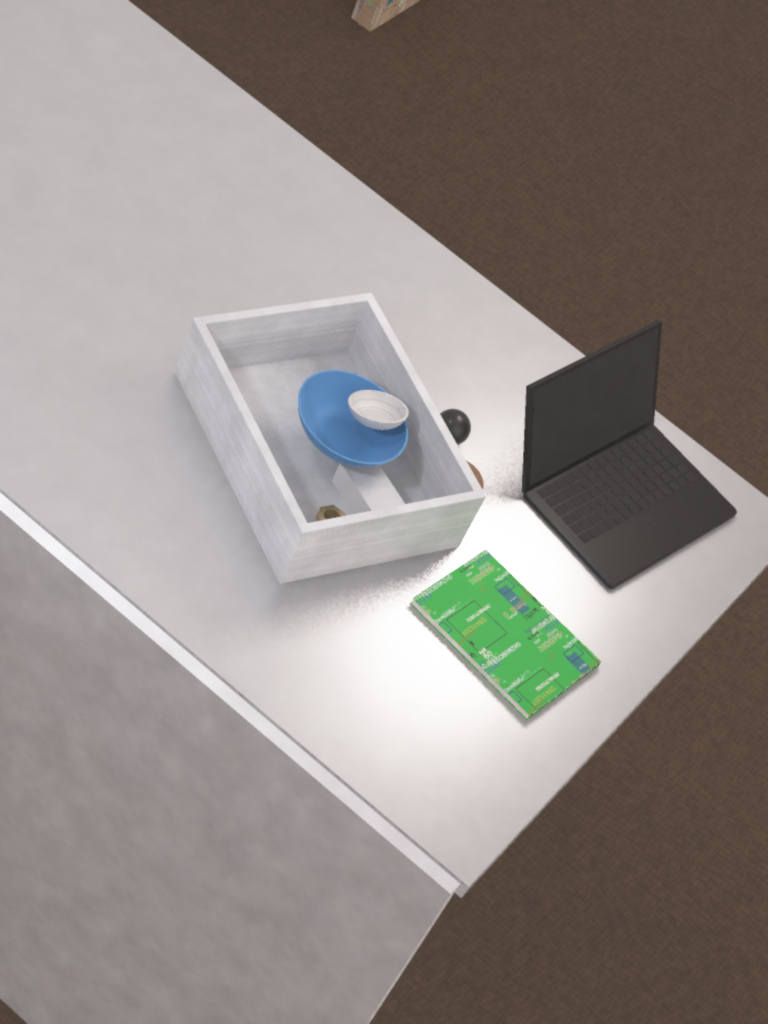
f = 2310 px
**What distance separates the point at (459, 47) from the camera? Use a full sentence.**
The point at (459, 47) has a depth from the camera of 17.9 feet.

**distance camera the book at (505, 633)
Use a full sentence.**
Seen from the camera, the book at (505, 633) lies at a depth of 10.8 feet.

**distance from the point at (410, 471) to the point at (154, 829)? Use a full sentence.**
The straight-line distance between the point at (410, 471) and the point at (154, 829) is 2.3 feet.

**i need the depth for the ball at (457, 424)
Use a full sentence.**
In this image, the depth of the ball at (457, 424) is roughly 11.4 feet.

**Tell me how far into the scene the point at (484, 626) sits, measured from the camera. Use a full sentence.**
From the look of it, the point at (484, 626) is 10.8 feet from the camera.

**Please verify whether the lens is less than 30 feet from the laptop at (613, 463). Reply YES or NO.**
YES.

